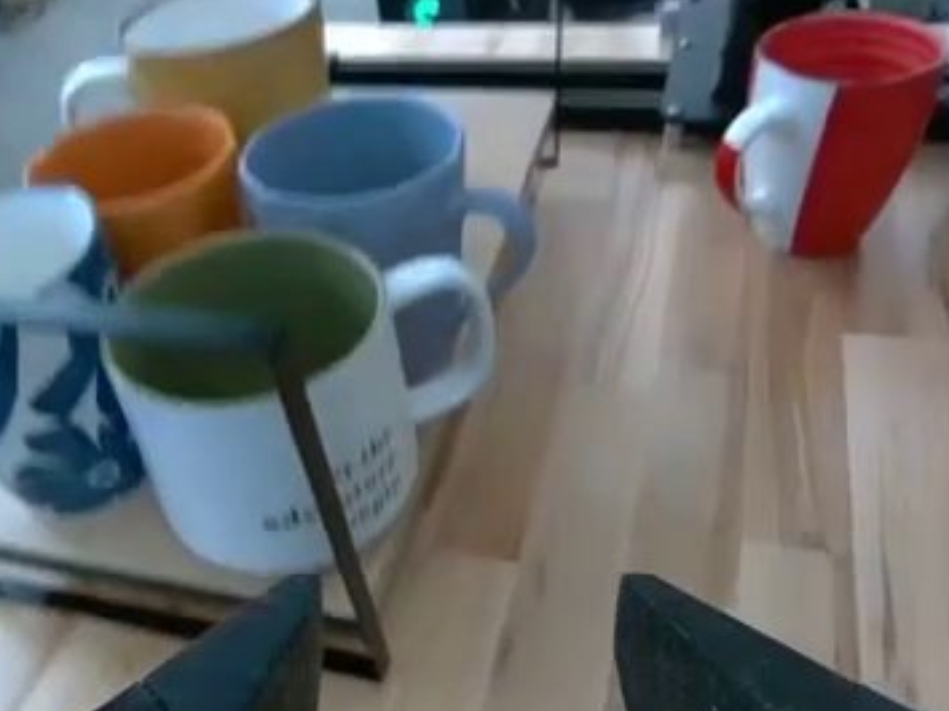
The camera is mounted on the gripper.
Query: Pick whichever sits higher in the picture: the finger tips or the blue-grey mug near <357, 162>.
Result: The blue-grey mug near <357, 162>.
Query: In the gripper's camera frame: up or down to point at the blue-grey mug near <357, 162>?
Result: up
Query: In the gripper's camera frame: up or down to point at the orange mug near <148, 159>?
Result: up
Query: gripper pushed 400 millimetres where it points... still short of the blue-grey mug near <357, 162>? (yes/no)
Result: No.
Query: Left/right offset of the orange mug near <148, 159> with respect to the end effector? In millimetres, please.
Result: 121 left
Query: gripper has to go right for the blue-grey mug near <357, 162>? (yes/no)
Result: No.
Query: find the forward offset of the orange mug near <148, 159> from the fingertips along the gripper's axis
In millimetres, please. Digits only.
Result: 300
